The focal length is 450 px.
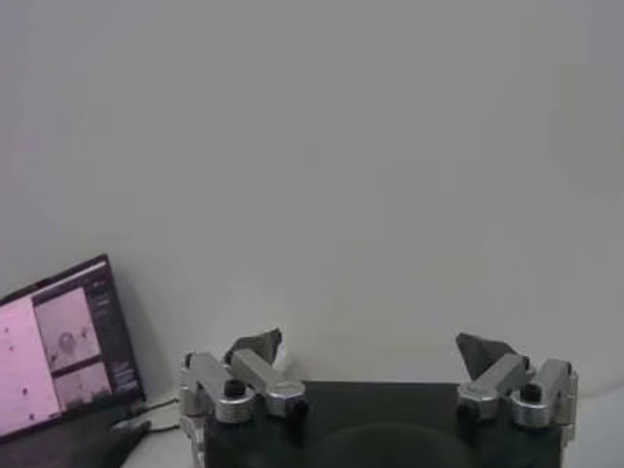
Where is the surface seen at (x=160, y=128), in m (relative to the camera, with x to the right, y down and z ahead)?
(-0.240, -0.168, 0.739)

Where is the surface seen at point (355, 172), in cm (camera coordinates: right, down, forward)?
(6.5, -9.0, 65.7)

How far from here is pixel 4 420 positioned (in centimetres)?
83.9

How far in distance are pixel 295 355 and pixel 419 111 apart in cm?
41.7

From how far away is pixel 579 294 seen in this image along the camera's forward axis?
58.6 centimetres

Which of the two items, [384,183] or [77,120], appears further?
[77,120]

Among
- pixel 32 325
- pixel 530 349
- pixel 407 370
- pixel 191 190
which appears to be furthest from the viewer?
pixel 32 325

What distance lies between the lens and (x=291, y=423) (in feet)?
0.475

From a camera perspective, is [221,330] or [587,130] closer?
[587,130]

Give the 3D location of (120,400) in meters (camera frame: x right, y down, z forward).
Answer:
(-0.302, 0.265, 0.743)

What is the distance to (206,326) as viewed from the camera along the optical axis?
756mm

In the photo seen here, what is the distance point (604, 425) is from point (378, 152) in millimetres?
460

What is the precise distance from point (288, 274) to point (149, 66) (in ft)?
1.303

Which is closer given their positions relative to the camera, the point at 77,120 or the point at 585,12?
the point at 585,12

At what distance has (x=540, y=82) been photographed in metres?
0.568

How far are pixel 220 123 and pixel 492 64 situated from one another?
1.338ft

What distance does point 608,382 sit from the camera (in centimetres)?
58.5

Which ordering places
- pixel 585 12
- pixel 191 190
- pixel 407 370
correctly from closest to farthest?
pixel 585 12
pixel 407 370
pixel 191 190

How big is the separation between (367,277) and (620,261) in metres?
0.348

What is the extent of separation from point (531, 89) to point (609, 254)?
24.6cm

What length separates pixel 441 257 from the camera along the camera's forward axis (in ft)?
2.085

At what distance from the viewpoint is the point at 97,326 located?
2.516 feet

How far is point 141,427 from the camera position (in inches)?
22.99
